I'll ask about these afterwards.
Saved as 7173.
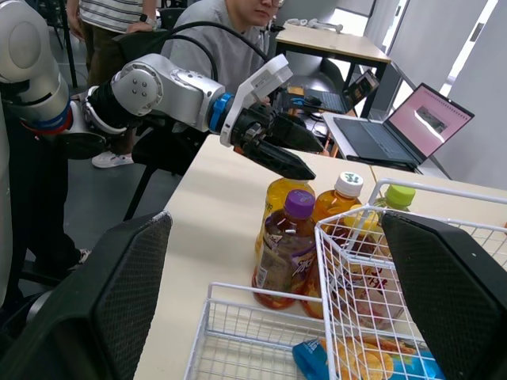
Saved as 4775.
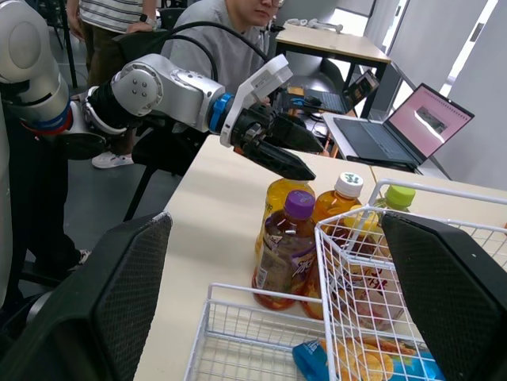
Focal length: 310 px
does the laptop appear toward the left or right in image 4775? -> right
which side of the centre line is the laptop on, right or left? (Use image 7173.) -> right
